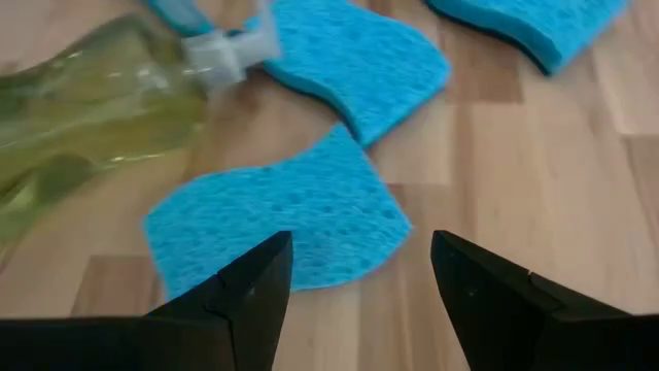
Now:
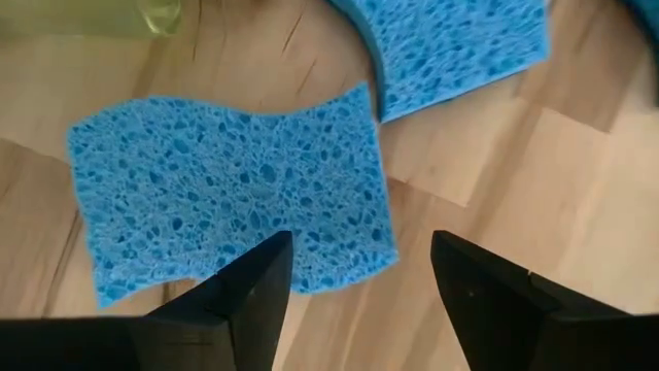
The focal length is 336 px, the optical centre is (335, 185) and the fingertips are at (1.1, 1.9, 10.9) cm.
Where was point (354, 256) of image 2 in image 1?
[378, 236]
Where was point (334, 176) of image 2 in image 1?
[342, 184]
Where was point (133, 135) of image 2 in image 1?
[190, 207]
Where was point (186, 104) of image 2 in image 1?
[223, 174]
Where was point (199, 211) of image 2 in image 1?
[250, 243]
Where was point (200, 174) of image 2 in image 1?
[244, 216]
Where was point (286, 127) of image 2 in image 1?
[297, 164]
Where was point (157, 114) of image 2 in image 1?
[204, 187]
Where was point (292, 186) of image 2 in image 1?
[314, 201]
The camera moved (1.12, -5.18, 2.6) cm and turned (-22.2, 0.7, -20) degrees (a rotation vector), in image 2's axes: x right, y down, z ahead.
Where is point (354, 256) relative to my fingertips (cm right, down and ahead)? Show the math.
Match in image 1: (378, 236)
Lens distortion: small
With the camera's turn undone = (378, 236) rotated by (22.2, -0.7, 20) degrees = (377, 118)
Parallax in y = 118 − 256 = -138 px
Pixels from centre = 118 − 185 = -67 px
Depth = (focal length × move down − pixels from centre × move ahead) / parallax = (336 × (-5.18) − (-67) × 2.6) / (-138) = (-1740.48 − (-174.2)) / (-138) = -1566.28 / (-138) = 11.3 cm
Right of the camera = (x − centre x) × depth / focal length = (354 − 335) × 11.3 / 336 = 0.6 cm
Down from the camera = (y − centre y) × depth / focal length = (256 − 185) × 11.3 / 336 = 2.4 cm
Offset = (right, down, depth) − fingertips = (0.6, 2.4, 11.3) − (1.1, 1.9, 10.9) = (-0.5, 0.5, 0.4) cm
If I closed now, would that point be between the fingertips? yes
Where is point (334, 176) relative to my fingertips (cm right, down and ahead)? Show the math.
Match in image 1: (342, 184)
Lens distortion: small
With the camera's turn undone = (342, 184) rotated by (22.2, -0.7, 20) degrees = (362, 52)
Parallax in y = 52 − 176 = -124 px
Pixels from centre = 52 − 185 = -133 px
Depth = (focal length × move down − pixels from centre × move ahead) / parallax = (336 × (-5.18) − (-133) × 2.6) / (-124) = (-1740.48 − (-345.8)) / (-124) = -1394.68 / (-124) = 11.2 cm
Right of the camera = (x − centre x) × depth / focal length = (334 − 335) × 11.2 / 336 = 0.0 cm
Down from the camera = (y − centre y) × depth / focal length = (176 − 185) × 11.2 / 336 = -0.3 cm
Offset = (right, down, depth) − fingertips = (0.0, -0.3, 11.2) − (1.1, 1.9, 10.9) = (-1.1, -2.2, 0.3) cm
If I closed now, would that point be between the fingertips? no
